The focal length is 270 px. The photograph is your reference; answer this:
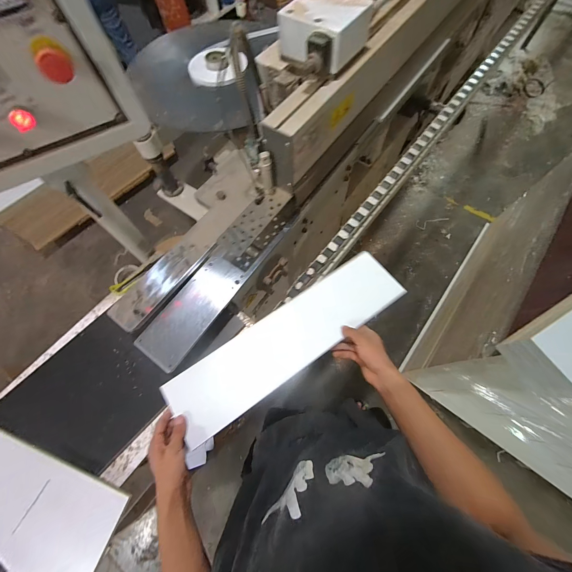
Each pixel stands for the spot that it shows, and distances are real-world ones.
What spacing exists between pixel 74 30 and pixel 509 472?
192.4 centimetres

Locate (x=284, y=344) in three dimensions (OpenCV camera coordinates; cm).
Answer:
(-0.4, 13.2, 59.5)

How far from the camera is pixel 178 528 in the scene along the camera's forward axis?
1.346ft

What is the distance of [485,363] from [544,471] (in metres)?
0.764

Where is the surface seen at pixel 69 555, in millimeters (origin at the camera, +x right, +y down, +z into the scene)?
(-433, 540, 530)

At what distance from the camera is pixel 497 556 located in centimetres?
20.7

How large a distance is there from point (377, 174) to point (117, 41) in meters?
2.085

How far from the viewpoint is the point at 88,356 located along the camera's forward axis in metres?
0.722

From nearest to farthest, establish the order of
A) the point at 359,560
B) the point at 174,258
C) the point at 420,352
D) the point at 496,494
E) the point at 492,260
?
the point at 359,560 → the point at 496,494 → the point at 174,258 → the point at 492,260 → the point at 420,352

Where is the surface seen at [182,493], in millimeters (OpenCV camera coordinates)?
(-172, 345, 441)

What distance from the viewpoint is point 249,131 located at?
645 millimetres

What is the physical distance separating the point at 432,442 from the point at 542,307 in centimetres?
56.4

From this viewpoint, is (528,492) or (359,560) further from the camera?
(528,492)

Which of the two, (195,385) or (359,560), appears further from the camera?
(195,385)

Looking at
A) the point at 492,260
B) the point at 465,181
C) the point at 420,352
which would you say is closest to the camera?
the point at 492,260

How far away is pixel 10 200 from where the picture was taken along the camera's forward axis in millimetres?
1578

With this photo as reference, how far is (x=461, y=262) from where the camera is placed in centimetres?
151.7

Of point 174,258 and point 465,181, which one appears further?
point 465,181

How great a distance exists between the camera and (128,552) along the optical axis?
3.880 ft

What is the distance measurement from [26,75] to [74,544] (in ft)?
2.744

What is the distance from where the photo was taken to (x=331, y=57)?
0.572 m

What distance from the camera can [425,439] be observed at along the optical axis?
0.424m

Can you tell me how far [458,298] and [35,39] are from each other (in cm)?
150.0
